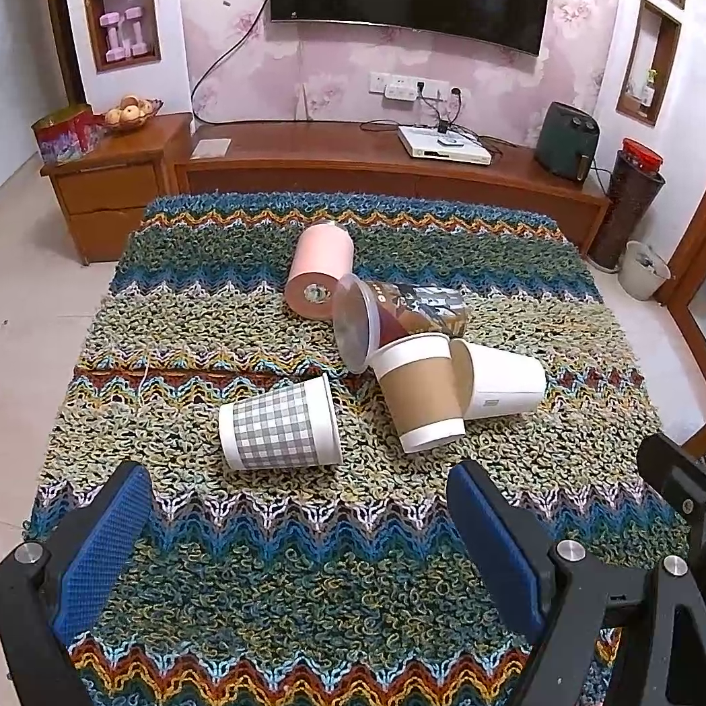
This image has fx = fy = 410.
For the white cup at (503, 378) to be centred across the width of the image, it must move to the left.
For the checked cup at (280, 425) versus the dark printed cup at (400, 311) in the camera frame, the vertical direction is down.
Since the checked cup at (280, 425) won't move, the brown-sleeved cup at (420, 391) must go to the left in the image to meet it.
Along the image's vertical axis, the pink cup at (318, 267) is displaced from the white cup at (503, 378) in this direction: up.
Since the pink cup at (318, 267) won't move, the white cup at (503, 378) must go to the left in the image to meet it.
